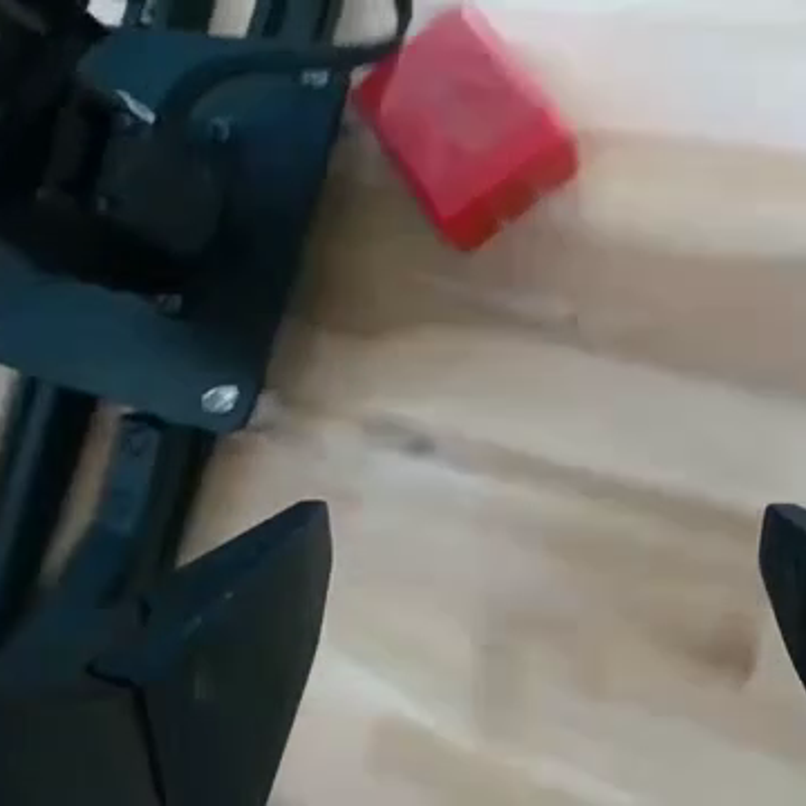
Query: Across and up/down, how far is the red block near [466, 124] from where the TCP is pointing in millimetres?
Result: 13 mm to the left; 61 mm up
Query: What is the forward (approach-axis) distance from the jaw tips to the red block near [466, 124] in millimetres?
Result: 121 mm
